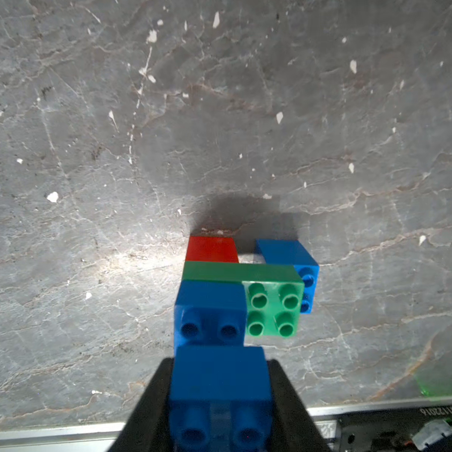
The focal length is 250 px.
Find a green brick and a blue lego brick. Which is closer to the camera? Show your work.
Green brick: at (272, 283), depth: about 12.8 cm
Blue lego brick: at (219, 399), depth: about 7.1 cm
Compare the depths: 7.1 < 12.8
Answer: blue lego brick
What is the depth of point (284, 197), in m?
0.176
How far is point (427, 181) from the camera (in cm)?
17.6
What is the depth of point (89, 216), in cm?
17.4
